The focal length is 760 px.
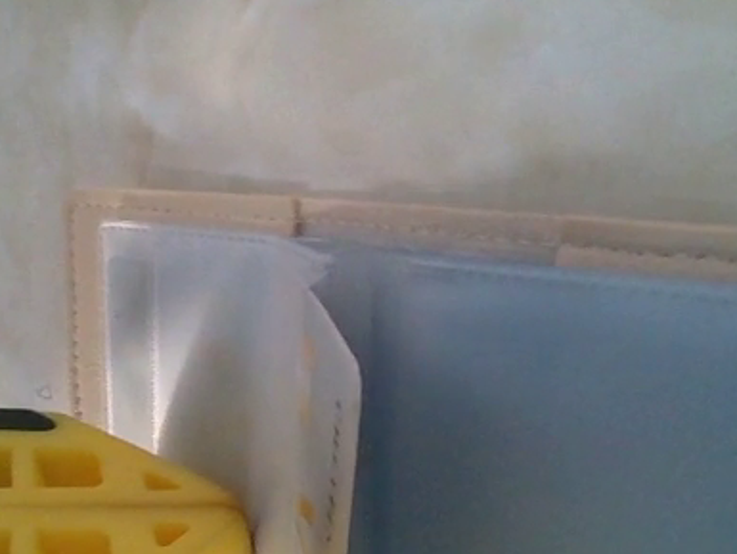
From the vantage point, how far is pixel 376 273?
0.355 ft

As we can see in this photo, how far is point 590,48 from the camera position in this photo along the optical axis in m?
0.09

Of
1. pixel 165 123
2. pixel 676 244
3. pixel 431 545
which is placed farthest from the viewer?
pixel 165 123

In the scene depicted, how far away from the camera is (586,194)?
88 millimetres

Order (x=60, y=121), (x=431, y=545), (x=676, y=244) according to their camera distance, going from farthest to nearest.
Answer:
(x=60, y=121) → (x=431, y=545) → (x=676, y=244)

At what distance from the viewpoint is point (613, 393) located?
0.284 ft

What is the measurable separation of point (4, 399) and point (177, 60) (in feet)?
0.37

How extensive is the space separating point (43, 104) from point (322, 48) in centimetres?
8.5

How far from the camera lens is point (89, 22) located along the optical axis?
15.2cm

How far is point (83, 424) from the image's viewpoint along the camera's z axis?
0.408ft

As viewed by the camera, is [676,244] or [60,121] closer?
[676,244]

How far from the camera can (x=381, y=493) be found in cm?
11.0

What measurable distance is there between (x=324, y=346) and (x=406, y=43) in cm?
4.1

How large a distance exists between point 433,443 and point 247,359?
39 mm

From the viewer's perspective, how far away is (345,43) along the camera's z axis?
0.359 ft

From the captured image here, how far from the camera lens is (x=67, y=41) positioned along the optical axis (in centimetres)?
15.7

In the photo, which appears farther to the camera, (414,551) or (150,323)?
(150,323)

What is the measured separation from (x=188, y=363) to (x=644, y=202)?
0.09 metres

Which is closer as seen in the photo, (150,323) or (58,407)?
(150,323)

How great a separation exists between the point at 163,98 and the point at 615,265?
3.47 inches

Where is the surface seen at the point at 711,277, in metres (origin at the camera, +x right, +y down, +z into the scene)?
(0.035, 0.000, 0.080)

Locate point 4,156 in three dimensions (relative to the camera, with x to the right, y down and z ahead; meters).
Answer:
(-0.089, -0.029, 0.181)

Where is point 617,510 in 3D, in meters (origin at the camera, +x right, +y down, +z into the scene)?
(0.029, 0.027, 0.087)
